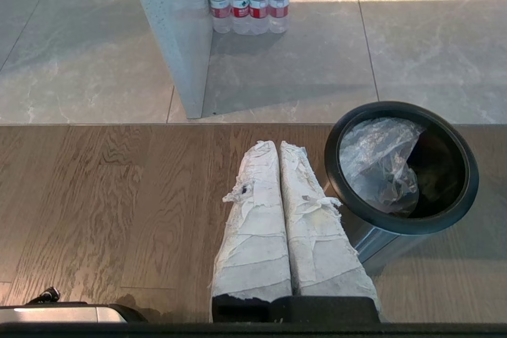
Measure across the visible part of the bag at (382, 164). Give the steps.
Real size: about 10.5 cm
Endpoints: (338, 160), (409, 167)
Size in pixels = sqrt((409 - 338)^2 + (167 - 160)^2) = 71 px
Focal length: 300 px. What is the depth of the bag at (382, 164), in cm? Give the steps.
Distance = focal length * real size / size in pixels = 300 * 10.5 / 71 = 44.4 cm
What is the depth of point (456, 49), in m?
0.986
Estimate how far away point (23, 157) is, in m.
0.858
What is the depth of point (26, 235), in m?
0.755
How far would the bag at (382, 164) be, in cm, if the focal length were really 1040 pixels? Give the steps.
Distance = focal length * real size / size in pixels = 1040 * 10.5 / 71 = 153.8 cm
